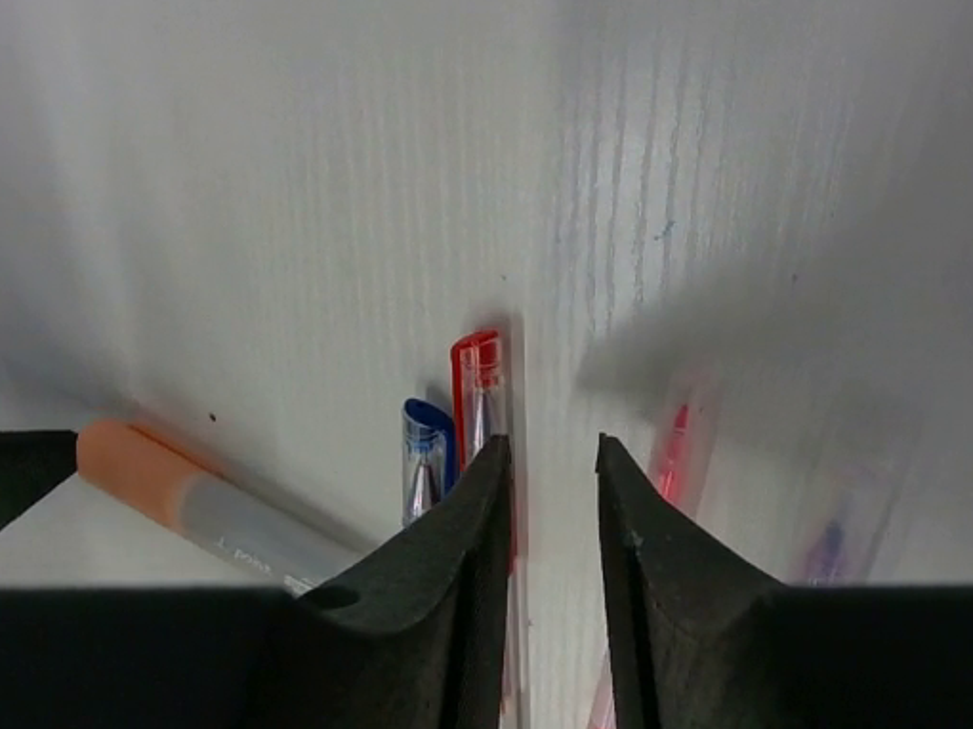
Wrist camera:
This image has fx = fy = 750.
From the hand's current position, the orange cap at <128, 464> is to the left.
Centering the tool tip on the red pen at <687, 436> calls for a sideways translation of 3 cm to the right.
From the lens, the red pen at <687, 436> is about 16 cm away.
